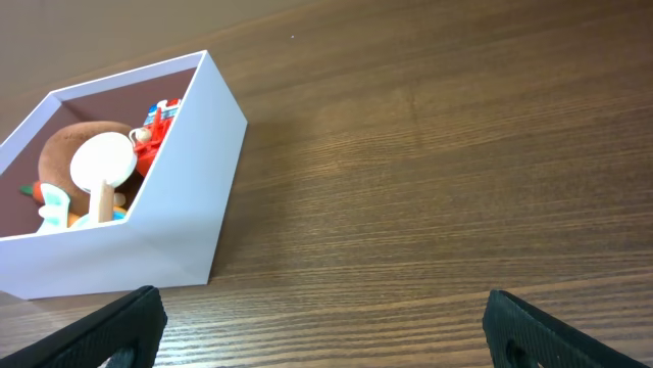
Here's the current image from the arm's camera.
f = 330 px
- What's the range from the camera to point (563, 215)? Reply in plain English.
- The camera sees point (563, 215) at a depth of 0.215 m.
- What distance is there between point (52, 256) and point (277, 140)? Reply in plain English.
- The Euclidean distance from point (52, 256) to point (277, 140) measures 0.203 m.
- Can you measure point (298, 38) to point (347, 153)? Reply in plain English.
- Taking depth into account, point (298, 38) and point (347, 153) are 0.258 m apart.
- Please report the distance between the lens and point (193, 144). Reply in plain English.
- The estimated depth of point (193, 144) from the camera is 0.258 m.
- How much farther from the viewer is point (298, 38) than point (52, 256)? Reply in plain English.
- Subtracting the depth of point (52, 256) from that of point (298, 38) gives 0.254 m.
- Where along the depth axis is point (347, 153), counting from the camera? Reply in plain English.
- The distance from the camera to point (347, 153) is 0.303 m.
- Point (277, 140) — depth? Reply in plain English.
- The camera sees point (277, 140) at a depth of 0.342 m.
